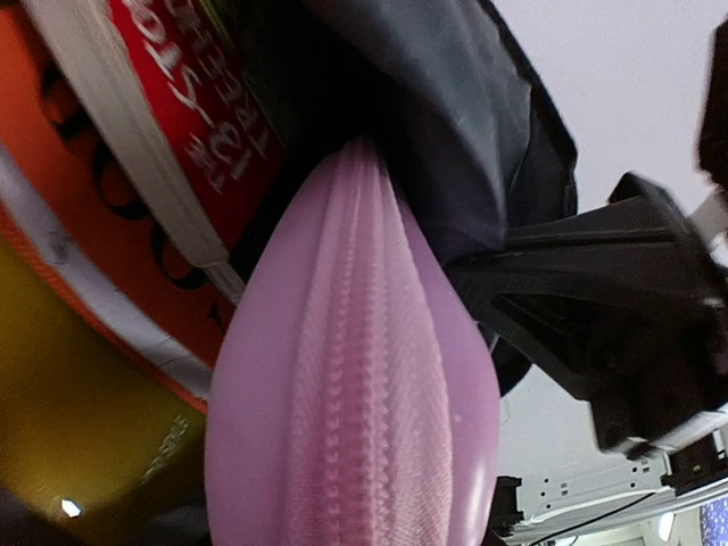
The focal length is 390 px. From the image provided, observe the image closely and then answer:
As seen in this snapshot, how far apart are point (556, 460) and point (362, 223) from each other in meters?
0.738

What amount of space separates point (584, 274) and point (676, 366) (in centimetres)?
5.4

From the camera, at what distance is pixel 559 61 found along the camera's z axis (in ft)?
1.672

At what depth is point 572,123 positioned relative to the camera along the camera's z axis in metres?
0.519

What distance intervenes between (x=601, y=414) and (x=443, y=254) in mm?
86

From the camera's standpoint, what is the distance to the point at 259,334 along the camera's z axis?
0.075 metres

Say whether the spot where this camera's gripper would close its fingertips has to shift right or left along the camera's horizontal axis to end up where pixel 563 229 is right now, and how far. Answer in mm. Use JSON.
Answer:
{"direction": "right", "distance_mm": 66}

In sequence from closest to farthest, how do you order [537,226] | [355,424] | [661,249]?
[355,424], [661,249], [537,226]

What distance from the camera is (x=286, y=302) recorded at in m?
0.077

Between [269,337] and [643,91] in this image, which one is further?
[643,91]

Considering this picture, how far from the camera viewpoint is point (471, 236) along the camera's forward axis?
4.43 inches

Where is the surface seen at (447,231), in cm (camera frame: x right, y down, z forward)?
(2.8, -1.0, 11.3)

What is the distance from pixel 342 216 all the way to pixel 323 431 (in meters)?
0.047

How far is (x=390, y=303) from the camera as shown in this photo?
7.5 cm

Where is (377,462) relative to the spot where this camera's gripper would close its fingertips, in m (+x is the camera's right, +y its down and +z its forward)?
(0.003, -0.019, -0.034)

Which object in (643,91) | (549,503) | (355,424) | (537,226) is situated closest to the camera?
(355,424)

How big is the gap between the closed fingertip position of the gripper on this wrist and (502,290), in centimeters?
6.7

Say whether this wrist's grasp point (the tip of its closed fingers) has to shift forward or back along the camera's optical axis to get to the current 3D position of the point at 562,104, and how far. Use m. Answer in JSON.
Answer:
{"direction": "forward", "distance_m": 0.426}

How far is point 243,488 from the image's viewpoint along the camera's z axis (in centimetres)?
6.1

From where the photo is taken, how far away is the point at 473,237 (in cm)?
11.2

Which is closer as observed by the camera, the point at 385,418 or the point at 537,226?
the point at 385,418

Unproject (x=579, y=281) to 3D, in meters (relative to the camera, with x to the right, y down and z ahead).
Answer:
(0.066, 0.005, 0.101)

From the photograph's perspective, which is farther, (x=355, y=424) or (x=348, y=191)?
(x=348, y=191)

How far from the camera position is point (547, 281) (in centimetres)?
10.6

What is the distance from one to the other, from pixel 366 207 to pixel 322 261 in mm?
18

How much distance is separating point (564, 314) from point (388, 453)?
0.101m

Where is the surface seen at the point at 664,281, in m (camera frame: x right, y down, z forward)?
(0.089, 0.004, 0.087)
